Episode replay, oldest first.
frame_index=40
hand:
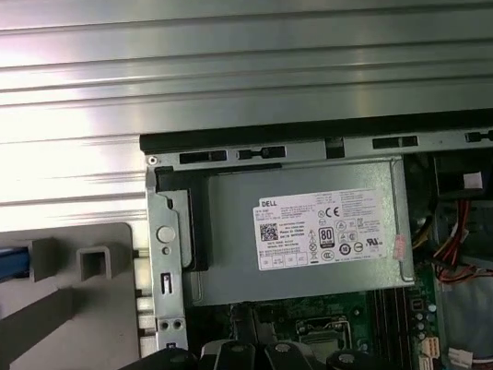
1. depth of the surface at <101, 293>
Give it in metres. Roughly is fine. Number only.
0.35
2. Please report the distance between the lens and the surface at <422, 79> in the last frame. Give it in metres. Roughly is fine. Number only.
0.39
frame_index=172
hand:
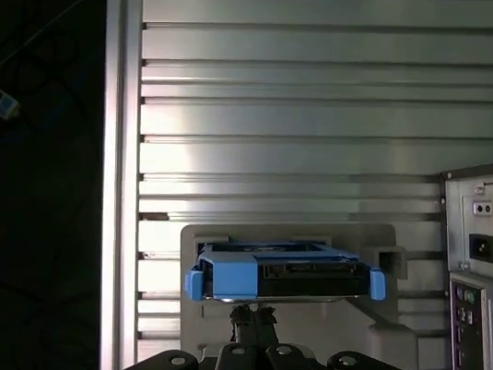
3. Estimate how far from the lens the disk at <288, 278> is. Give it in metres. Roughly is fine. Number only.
0.22
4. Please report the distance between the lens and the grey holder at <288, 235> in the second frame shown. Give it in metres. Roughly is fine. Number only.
0.37
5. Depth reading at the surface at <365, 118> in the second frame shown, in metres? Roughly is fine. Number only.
0.39
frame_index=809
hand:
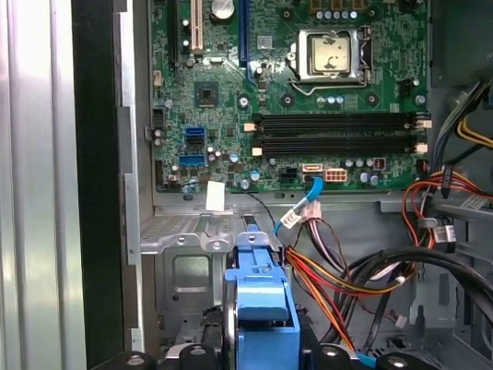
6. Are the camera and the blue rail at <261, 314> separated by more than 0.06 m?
yes
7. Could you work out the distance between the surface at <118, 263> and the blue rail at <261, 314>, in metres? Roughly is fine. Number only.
0.08
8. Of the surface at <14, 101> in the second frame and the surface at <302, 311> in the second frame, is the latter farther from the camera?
no
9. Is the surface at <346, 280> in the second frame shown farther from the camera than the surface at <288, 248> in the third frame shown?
no
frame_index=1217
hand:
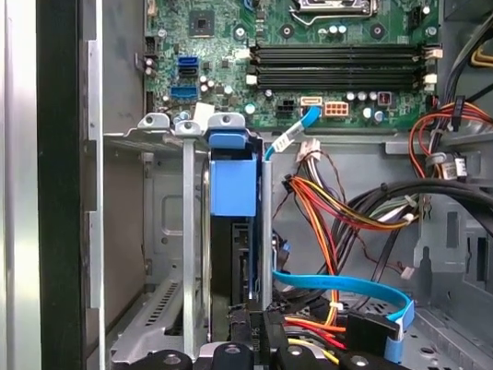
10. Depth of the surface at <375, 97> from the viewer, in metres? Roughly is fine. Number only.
0.30
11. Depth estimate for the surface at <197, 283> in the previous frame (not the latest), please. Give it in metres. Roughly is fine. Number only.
0.34
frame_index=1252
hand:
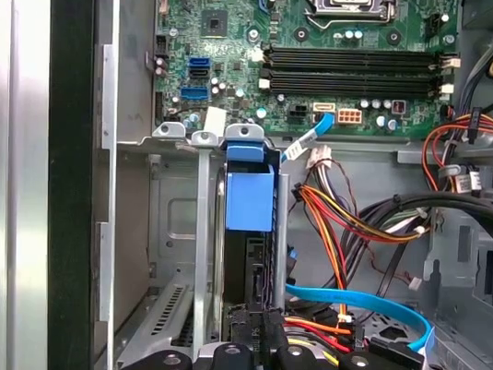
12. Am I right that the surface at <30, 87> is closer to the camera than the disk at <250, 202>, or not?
no
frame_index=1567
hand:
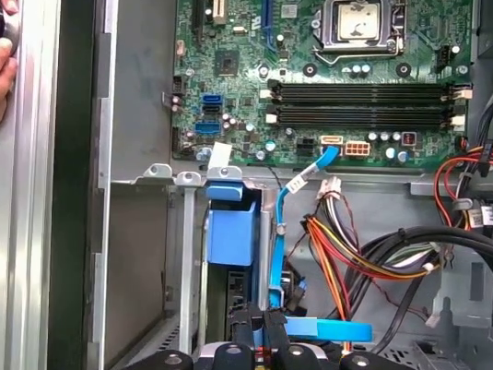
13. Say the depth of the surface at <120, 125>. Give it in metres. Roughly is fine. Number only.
0.24
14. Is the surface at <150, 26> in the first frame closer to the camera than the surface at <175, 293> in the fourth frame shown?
no
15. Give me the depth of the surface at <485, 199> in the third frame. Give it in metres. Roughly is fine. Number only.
0.29
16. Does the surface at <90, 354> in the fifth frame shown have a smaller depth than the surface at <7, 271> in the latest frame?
yes
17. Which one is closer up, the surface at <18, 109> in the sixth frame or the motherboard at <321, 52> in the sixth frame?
motherboard at <321, 52> in the sixth frame
